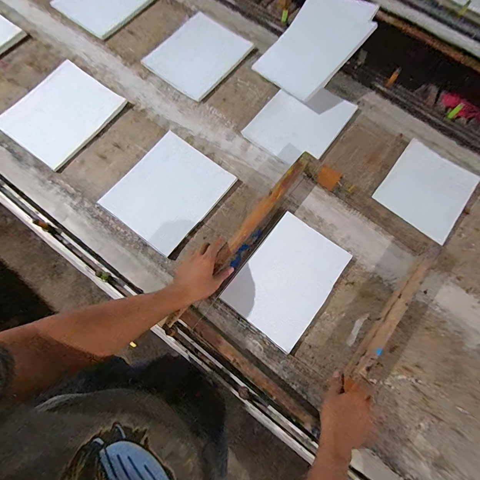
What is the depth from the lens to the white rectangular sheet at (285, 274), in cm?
67.8
